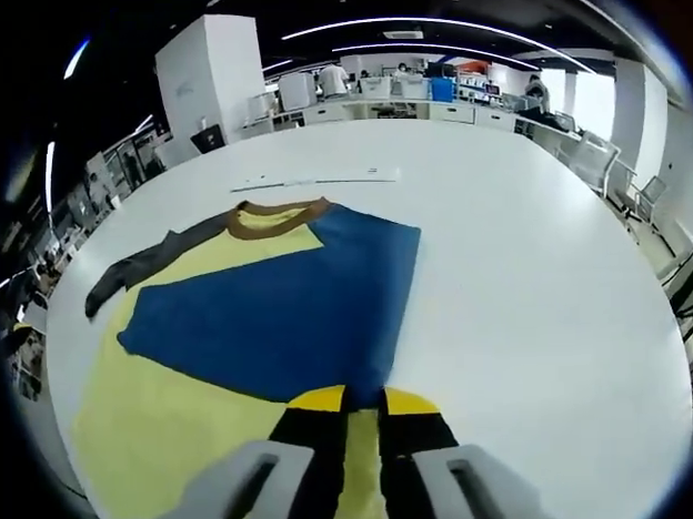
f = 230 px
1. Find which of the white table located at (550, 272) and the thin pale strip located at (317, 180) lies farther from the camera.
the thin pale strip
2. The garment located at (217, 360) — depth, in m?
0.136 m
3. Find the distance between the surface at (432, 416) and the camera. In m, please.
0.071 m
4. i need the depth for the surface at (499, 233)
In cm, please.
20.0 cm
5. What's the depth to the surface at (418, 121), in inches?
27.0 in
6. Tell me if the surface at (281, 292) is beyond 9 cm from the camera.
yes
